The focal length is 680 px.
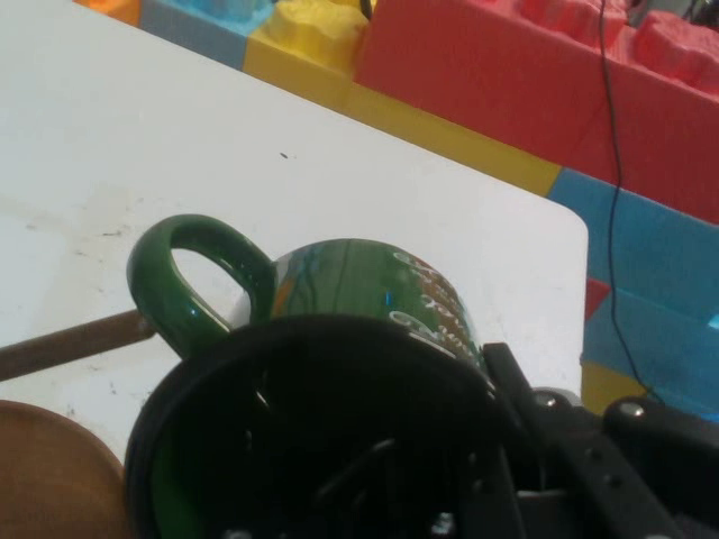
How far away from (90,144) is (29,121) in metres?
0.045

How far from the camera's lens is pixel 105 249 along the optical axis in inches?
16.74

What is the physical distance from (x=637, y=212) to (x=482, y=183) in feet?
1.249

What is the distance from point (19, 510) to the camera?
294 mm

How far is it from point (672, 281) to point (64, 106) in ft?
2.607

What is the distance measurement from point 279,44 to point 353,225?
44.8 cm

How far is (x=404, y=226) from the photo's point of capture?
1.747ft

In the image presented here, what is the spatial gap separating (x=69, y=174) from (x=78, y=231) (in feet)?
0.187

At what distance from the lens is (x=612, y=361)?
1.064 m

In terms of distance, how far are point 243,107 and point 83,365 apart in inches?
11.55

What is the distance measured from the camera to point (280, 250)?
47.1 centimetres

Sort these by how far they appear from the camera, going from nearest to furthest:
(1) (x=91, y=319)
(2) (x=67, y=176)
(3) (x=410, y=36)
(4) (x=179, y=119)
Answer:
1. (1) (x=91, y=319)
2. (2) (x=67, y=176)
3. (4) (x=179, y=119)
4. (3) (x=410, y=36)

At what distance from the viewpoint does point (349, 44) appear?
85.3 centimetres

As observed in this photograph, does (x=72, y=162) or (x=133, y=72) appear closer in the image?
(x=72, y=162)

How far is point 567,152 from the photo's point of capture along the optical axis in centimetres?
86.1

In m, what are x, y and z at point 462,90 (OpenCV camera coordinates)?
(0.125, -0.219, 0.835)

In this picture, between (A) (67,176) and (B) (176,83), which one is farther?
(B) (176,83)

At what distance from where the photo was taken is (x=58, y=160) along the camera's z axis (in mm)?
470

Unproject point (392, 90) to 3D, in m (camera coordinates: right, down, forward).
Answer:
(0.041, -0.225, 0.856)

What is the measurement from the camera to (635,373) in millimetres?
1068

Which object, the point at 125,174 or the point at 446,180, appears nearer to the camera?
the point at 125,174

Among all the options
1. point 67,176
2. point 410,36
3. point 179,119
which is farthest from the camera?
point 410,36

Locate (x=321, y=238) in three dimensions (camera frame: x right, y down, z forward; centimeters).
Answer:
(-2.8, -2.2, 49.2)
